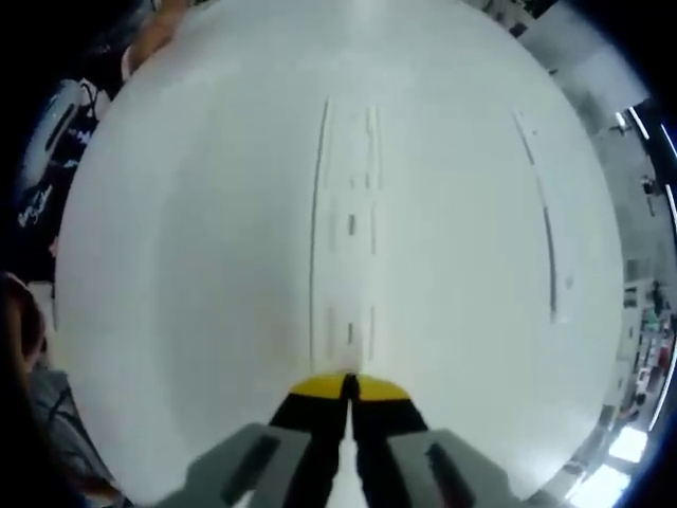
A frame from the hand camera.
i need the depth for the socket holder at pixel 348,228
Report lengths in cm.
approx. 12.7 cm
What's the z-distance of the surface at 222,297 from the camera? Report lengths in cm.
approx. 11.2 cm
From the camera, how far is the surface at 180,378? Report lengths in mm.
approx. 101 mm
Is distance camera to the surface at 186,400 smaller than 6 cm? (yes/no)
no
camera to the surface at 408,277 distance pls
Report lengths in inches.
approx. 5.1 in
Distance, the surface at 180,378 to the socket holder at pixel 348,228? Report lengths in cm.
approx. 14.7 cm
